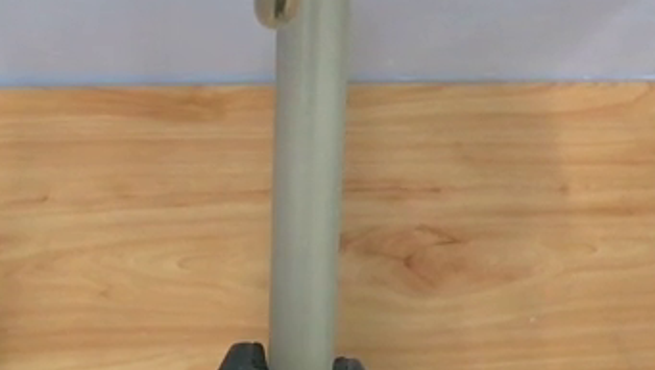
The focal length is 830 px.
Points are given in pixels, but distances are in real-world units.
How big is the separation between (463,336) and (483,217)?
97 millimetres

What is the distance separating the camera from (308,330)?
0.119 metres

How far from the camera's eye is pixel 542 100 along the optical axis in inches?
27.28

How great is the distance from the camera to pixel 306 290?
0.387 ft

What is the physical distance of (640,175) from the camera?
2.212 feet

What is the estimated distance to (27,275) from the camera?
58.0cm

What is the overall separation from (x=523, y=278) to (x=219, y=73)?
0.920ft

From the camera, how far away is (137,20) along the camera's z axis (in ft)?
1.918

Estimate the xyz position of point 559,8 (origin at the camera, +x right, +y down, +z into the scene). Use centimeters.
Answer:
(16.7, -12.6, 61.4)

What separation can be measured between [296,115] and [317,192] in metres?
0.011

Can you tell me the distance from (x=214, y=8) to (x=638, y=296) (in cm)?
37.9

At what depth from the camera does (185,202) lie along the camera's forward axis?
61.8 centimetres

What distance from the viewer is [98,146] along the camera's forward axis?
0.629 metres

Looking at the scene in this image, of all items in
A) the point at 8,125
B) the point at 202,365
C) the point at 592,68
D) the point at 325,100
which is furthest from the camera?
the point at 592,68

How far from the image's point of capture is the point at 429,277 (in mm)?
615

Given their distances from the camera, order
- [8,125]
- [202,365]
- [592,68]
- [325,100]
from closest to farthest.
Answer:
[325,100]
[202,365]
[8,125]
[592,68]

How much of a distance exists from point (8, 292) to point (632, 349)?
1.493 ft

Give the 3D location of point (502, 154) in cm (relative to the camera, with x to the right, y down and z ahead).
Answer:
(13.8, -2.3, 66.7)

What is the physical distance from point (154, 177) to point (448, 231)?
22.5 centimetres

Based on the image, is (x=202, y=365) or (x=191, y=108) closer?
(x=202, y=365)

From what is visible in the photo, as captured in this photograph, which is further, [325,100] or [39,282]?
[39,282]

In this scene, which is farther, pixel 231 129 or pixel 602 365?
pixel 231 129

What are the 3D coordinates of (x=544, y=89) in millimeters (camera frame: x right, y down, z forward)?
(179, -78, 698)
